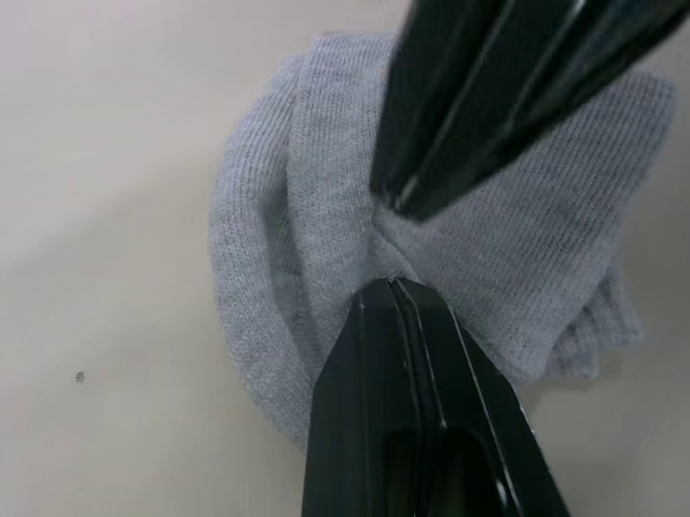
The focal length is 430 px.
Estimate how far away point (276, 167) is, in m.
0.097
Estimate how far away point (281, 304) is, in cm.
9.6
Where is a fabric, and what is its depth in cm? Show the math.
Location: (519, 255)
Opposite edges: (210, 222), (620, 281)
Size in the image = √((620 − 210)² + (281 − 222)²) = 414 px
Actual size ≈ 8.5 cm
Depth = focal length × actual size / size in the image = 430 × 8.5 / 414 = 8.8 cm
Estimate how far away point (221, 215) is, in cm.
9.3
